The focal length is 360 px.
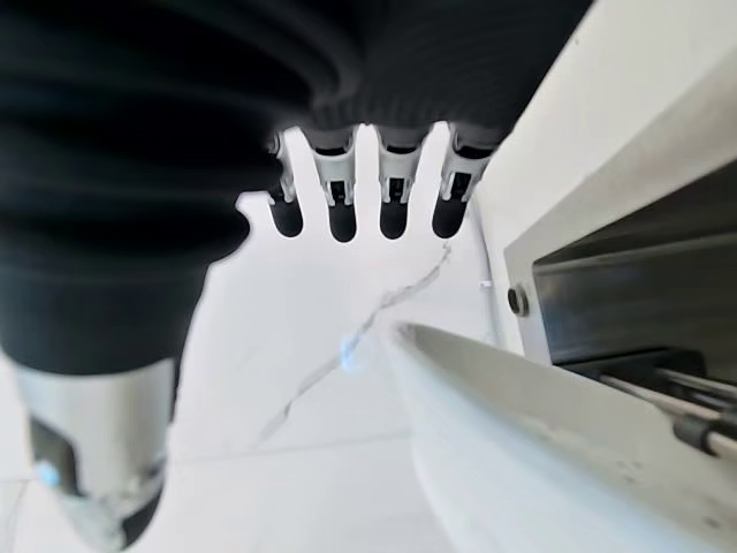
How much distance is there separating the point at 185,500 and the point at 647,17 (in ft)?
1.98

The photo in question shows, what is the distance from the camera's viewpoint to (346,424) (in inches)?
17.22

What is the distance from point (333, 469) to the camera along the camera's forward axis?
436 millimetres

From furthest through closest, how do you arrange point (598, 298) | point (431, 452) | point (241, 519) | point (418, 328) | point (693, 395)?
1. point (241, 519)
2. point (598, 298)
3. point (693, 395)
4. point (418, 328)
5. point (431, 452)

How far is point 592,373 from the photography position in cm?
23.7

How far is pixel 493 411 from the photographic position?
7.0 centimetres

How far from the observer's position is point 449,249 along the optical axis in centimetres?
43.3

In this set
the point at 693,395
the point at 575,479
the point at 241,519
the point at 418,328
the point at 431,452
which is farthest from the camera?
the point at 241,519

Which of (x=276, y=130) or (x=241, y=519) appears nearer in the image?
(x=276, y=130)

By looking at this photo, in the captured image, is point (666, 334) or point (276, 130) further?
point (666, 334)

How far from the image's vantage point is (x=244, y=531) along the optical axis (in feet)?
1.46

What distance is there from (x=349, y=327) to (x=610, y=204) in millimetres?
326

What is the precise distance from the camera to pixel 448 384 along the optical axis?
0.08 metres

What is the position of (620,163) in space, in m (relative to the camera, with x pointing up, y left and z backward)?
(0.048, -0.098, -0.132)

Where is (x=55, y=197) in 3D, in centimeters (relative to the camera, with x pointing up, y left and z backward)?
(1.4, 4.2, -5.1)

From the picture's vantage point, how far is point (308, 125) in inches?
3.29

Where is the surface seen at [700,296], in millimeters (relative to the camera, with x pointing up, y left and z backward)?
(-1, -181, -188)

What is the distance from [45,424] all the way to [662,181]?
0.564 feet

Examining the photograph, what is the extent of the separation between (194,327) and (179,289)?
1.436 ft

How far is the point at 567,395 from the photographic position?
9.8cm

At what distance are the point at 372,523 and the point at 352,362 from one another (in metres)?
0.19

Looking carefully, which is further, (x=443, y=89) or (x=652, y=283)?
(x=652, y=283)

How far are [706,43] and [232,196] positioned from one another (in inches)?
8.57
